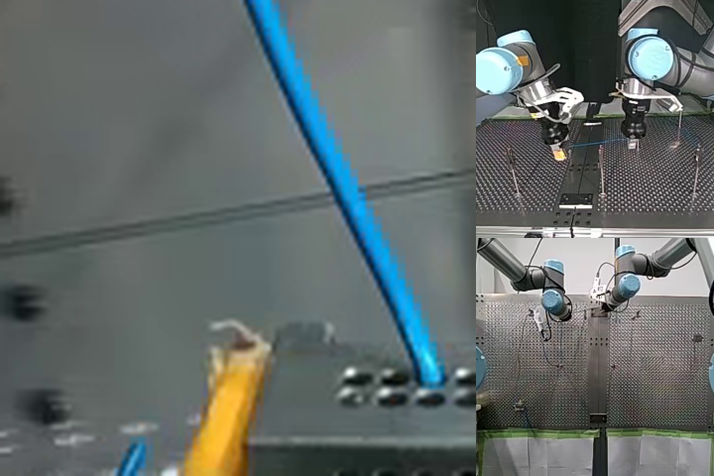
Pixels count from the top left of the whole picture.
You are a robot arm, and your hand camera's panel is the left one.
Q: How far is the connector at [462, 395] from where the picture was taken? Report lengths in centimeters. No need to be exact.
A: 12 centimeters
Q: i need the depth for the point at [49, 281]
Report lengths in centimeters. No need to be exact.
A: 35 centimeters
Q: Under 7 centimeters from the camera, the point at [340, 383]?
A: No
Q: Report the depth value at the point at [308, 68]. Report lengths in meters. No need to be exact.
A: 0.31 meters
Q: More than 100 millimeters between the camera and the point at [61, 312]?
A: Yes
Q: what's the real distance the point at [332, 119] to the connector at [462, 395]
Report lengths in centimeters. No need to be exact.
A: 20 centimeters
